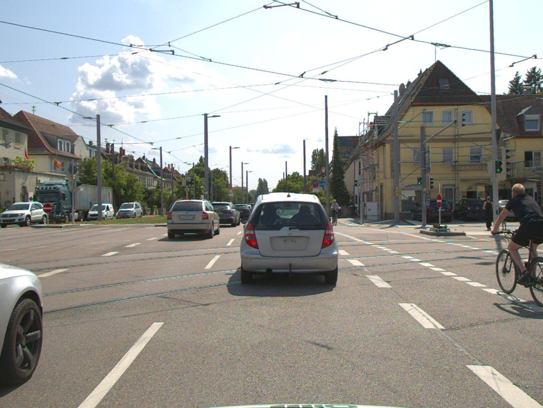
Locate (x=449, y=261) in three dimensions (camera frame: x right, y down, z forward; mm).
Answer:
(4328, 1344, 13254)

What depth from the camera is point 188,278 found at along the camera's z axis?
34.6 ft

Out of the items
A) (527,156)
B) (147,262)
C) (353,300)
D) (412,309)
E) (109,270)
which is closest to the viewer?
(412,309)

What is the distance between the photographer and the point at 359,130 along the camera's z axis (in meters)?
50.0

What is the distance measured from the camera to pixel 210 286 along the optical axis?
31.5ft

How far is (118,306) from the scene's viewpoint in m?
7.69

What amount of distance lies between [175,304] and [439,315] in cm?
367

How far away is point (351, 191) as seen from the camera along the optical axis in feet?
241

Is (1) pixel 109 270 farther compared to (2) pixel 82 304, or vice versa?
(1) pixel 109 270

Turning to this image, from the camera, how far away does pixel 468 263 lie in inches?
514

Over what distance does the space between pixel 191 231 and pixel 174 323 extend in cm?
1377

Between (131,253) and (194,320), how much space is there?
31.7 feet

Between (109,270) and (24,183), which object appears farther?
(24,183)

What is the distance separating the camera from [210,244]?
1880 cm

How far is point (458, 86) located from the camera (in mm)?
45083

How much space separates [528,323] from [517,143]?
4144 cm

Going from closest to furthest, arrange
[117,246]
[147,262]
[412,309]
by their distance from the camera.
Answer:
[412,309] < [147,262] < [117,246]

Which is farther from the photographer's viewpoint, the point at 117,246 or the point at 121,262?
the point at 117,246

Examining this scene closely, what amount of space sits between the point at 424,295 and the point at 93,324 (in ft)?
16.8

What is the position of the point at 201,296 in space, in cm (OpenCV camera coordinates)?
(-109, 136, 850)

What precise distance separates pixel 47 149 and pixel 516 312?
74.2 meters

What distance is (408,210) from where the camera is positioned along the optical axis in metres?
46.6

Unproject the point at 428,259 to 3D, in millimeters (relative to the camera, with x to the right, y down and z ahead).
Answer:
(3960, 1333, 13728)
